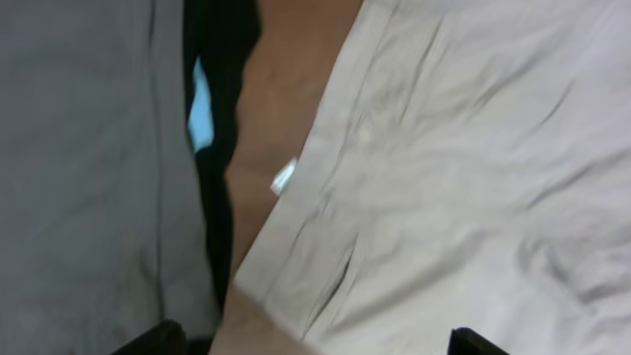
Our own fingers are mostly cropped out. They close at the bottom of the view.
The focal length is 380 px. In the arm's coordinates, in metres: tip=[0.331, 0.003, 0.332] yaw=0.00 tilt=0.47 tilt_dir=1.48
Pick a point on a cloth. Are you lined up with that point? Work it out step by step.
Cloth: at (482, 195)
Spot straight below the gripper: (303, 242)
Gap right in the image: about 0.209 m
Gap up in the image: about 0.056 m
Image right, in the arm's axes = (cos(yaw), sin(yaw)) = (cos(0.00), sin(0.00)) = (1.000, 0.000)
Image up, in the arm's axes = (-sin(yaw), cos(yaw)) = (0.000, 1.000)
Move = gap right * image right + gap up * image up = 0.209 * (1.000, 0.000) + 0.056 * (0.000, 1.000) = (0.209, 0.056) m
New position = tip + move = (0.331, 0.003) + (0.209, 0.056) = (0.540, 0.059) m
Length of the move = sqrt(0.209^2 + 0.056^2) = 0.216 m
Lined up (within 0.02 m)? 0.216 >= 0.02, so no
